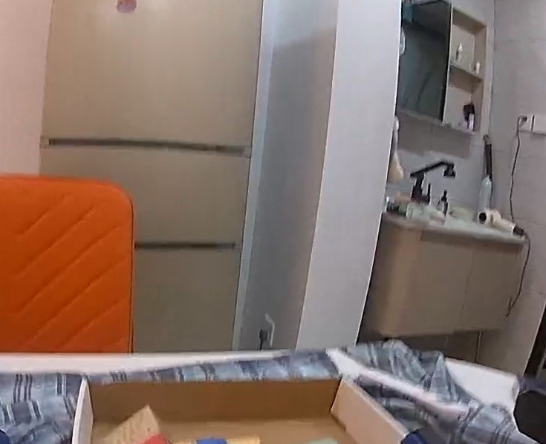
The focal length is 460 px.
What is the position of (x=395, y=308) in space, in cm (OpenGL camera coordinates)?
(43.2, -28.6, -153.6)

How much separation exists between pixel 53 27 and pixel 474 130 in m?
1.90

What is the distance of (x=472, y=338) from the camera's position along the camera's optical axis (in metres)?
2.15

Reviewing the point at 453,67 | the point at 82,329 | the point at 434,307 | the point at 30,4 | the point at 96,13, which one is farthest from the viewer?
the point at 453,67

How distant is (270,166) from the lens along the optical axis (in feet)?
5.46

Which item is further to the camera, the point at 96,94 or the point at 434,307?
the point at 434,307

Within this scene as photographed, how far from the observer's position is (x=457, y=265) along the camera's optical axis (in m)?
1.60

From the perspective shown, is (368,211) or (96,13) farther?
(368,211)

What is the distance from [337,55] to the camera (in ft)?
4.25

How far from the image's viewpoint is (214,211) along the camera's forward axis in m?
1.14

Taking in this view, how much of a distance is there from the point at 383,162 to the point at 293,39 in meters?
0.53

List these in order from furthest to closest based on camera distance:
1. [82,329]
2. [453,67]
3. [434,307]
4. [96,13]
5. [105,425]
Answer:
[453,67] > [434,307] > [96,13] > [82,329] > [105,425]

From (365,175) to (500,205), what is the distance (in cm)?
109.0

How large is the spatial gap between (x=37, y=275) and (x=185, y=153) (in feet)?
1.84

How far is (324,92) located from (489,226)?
1038 millimetres

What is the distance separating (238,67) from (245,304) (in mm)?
999

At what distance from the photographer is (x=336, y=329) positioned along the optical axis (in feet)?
4.78

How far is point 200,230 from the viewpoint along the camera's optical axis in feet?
3.73

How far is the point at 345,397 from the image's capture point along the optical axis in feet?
1.31

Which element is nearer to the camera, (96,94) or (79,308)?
(79,308)

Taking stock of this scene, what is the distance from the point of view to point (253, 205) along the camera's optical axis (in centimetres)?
176.1

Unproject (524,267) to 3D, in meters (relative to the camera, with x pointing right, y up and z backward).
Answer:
(1.132, -0.154, -1.820)

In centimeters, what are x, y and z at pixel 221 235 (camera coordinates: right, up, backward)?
(-13.2, -3.4, -116.0)
